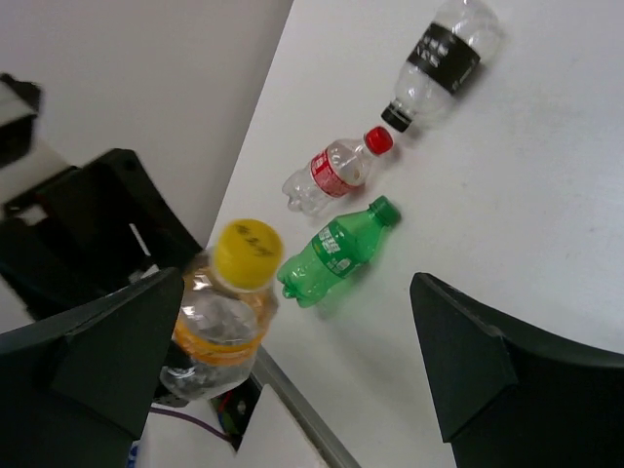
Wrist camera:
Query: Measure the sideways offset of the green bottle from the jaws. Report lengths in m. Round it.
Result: 0.04 m right
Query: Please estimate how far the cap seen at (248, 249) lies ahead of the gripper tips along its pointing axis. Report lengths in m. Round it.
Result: 0.03 m
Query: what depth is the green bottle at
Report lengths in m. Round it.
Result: 0.42 m
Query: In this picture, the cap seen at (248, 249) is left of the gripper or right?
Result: left
